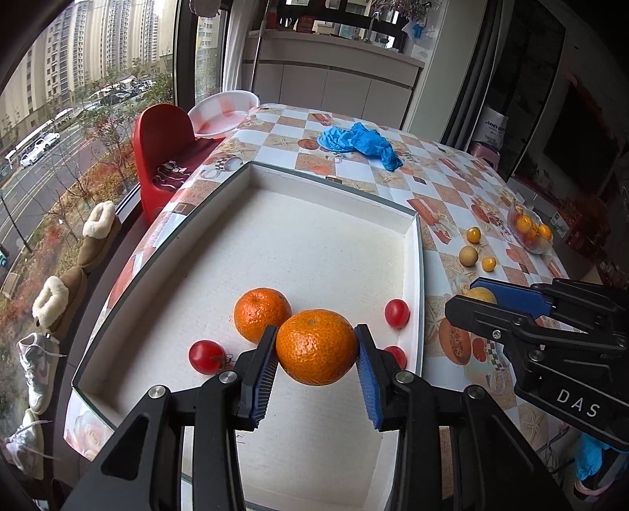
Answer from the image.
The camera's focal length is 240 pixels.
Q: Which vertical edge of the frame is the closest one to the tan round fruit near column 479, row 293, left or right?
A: Right.
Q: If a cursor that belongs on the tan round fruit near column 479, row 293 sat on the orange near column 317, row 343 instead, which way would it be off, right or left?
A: Left.
